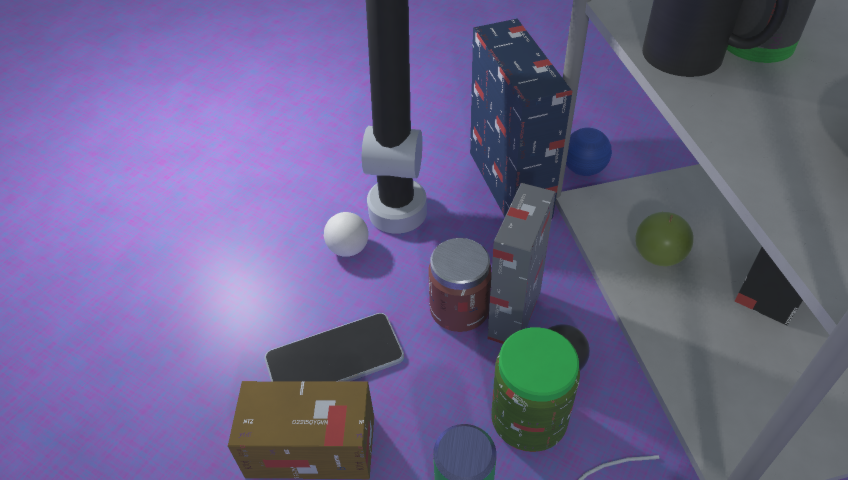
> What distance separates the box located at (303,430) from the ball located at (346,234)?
That's roughly 275 mm.
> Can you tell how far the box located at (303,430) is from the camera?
Depth: 669 mm.
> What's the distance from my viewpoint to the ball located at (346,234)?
Roughly 869 mm from the viewpoint.
